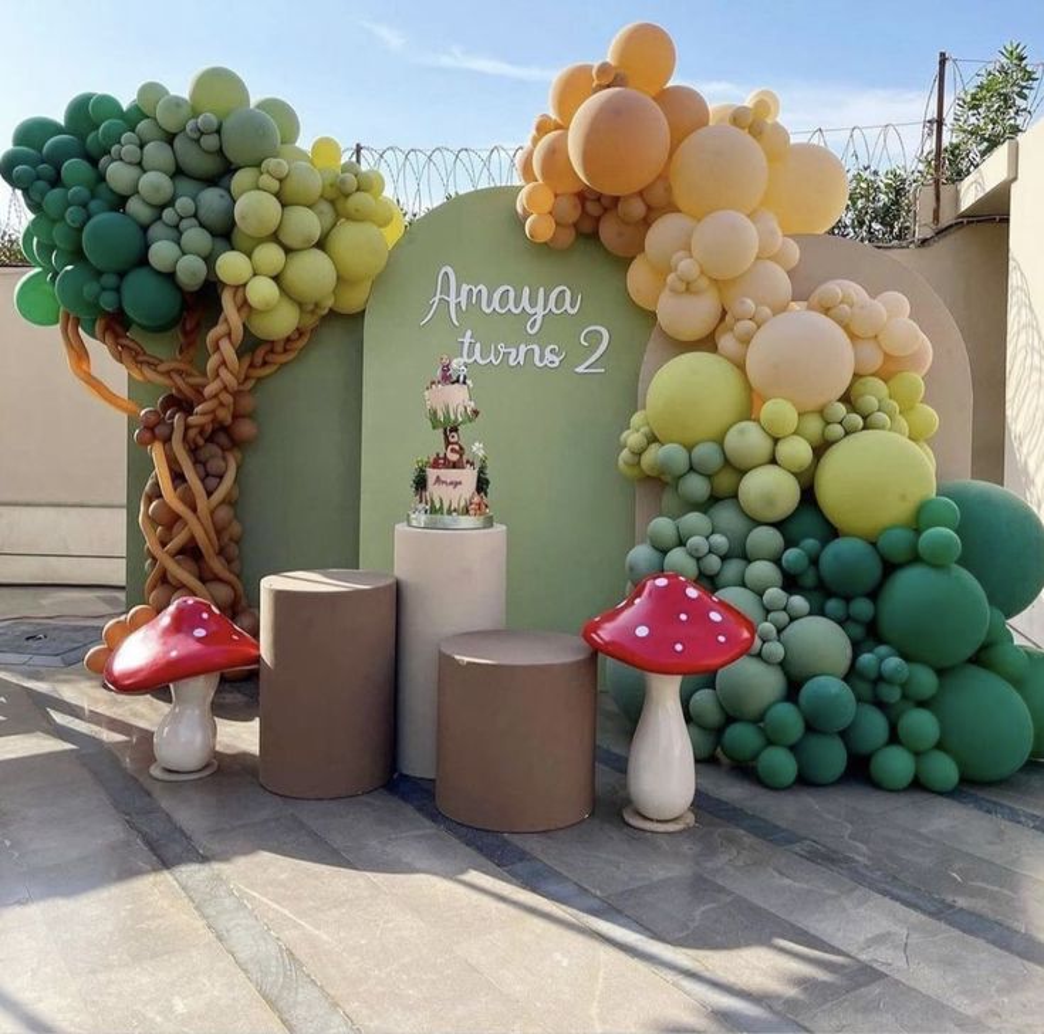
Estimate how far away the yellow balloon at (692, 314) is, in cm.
526.4
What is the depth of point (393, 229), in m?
6.619
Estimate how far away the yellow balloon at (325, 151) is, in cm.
609.0
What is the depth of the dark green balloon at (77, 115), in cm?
557.4
